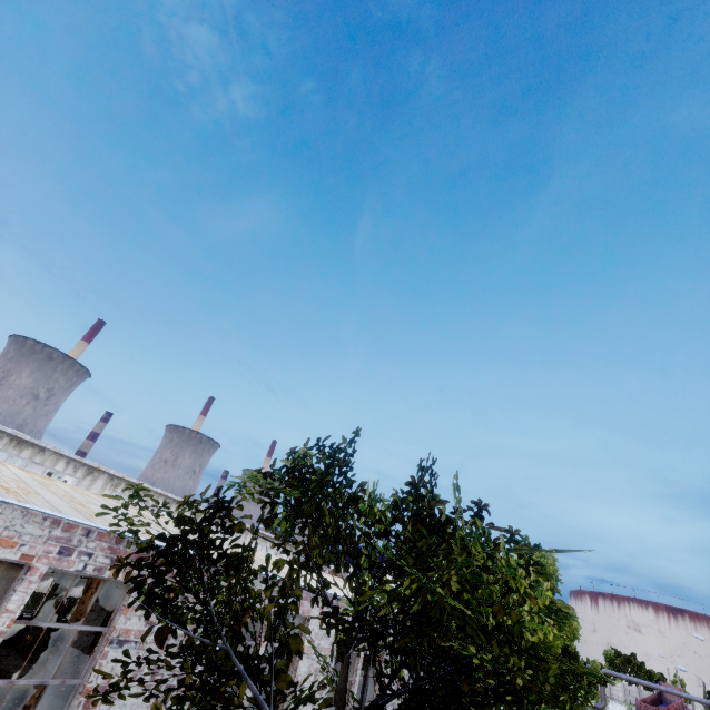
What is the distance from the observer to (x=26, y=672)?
12607 mm

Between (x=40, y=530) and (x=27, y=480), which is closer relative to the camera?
(x=40, y=530)

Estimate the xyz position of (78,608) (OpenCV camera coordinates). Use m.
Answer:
(-7.11, 6.52, 9.17)

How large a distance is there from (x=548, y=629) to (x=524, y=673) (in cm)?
120

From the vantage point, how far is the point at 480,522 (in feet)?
16.4

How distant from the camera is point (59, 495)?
327 inches

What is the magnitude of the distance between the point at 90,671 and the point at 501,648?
736 cm

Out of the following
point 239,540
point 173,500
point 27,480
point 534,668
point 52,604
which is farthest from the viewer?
point 239,540

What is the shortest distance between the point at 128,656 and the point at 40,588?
27.8m

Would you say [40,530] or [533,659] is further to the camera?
[40,530]

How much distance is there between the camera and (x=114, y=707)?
6728 millimetres

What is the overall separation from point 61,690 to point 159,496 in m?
23.2

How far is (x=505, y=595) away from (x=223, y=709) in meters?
13.0

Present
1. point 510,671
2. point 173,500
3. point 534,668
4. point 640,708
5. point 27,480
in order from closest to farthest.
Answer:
point 534,668, point 510,671, point 27,480, point 173,500, point 640,708

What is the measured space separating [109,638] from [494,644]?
279 inches

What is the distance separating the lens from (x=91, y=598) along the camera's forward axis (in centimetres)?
915

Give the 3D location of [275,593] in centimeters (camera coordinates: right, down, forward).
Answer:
(-227, 686, 1024)

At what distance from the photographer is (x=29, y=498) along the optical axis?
6.61 metres

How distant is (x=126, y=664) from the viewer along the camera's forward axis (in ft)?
13.0

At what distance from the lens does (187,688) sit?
376 centimetres

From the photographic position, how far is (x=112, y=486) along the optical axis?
87.4ft

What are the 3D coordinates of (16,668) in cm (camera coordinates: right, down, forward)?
(-1207, 1117, 1271)

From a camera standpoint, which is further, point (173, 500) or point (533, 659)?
point (173, 500)
